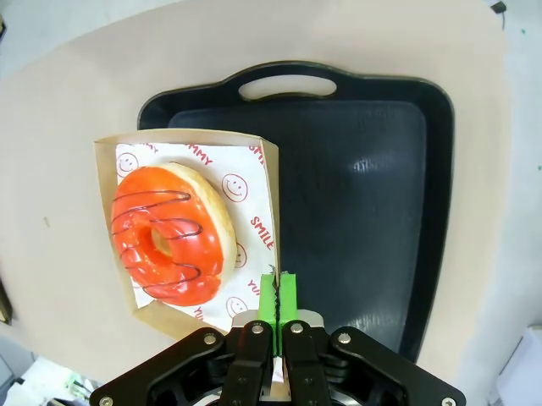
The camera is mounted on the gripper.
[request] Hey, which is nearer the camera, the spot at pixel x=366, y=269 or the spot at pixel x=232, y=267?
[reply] The spot at pixel x=232, y=267.
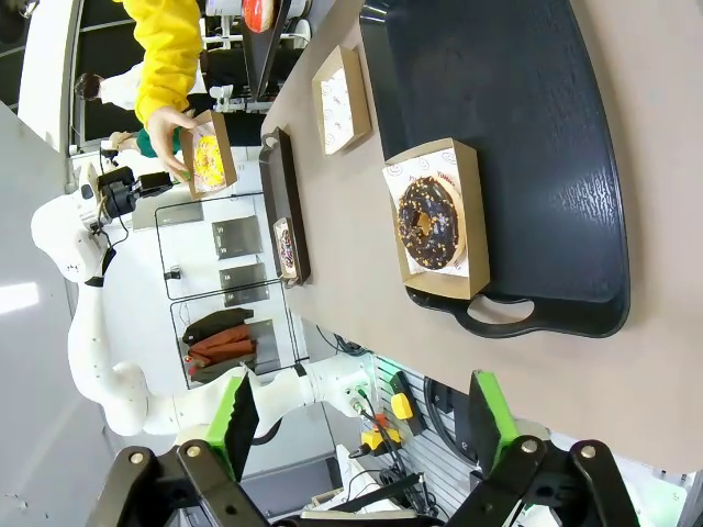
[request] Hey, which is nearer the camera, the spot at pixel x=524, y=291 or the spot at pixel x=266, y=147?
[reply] The spot at pixel x=524, y=291.
